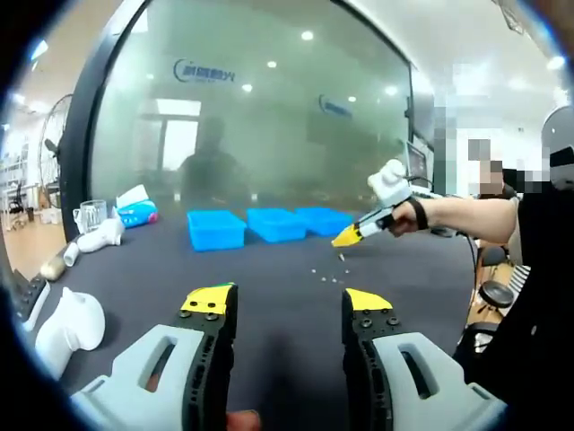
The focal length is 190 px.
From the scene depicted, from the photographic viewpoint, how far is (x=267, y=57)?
605 mm

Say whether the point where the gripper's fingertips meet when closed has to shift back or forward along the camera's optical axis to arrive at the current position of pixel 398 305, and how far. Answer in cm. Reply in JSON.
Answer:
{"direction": "forward", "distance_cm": 9.0}

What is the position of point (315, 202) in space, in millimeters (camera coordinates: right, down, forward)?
(100, -30, 878)

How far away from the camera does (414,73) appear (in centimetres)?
63.3

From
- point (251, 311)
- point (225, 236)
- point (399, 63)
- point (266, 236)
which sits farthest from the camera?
point (399, 63)

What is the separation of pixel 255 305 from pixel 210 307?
152mm

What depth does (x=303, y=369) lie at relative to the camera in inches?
4.85

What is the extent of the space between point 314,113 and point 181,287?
820 millimetres

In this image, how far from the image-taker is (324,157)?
85.5 cm

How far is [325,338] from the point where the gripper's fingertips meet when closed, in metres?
0.10

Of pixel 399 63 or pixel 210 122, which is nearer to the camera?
pixel 210 122

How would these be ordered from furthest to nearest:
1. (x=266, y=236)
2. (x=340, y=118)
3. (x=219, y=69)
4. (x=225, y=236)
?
(x=340, y=118) > (x=219, y=69) > (x=266, y=236) > (x=225, y=236)

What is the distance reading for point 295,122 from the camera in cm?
74.2

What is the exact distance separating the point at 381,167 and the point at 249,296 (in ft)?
3.79

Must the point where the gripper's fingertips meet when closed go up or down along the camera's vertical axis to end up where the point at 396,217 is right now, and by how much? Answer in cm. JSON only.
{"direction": "up", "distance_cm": 3.4}

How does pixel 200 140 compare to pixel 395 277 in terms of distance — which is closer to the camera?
pixel 395 277

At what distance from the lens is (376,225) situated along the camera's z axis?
0.32 m

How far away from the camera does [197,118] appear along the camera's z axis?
0.54 m

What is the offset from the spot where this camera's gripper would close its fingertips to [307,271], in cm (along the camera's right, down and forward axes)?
(2.6, 5.9, 19.5)

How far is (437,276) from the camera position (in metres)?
0.29

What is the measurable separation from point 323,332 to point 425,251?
41.9 centimetres

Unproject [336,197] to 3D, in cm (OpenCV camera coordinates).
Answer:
(21.8, -5.5, 94.8)

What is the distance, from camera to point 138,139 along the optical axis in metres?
0.44

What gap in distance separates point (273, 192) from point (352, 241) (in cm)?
47.2

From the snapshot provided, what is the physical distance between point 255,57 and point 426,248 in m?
0.92

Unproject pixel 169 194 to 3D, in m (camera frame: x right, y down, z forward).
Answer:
(-0.416, -0.049, 0.542)
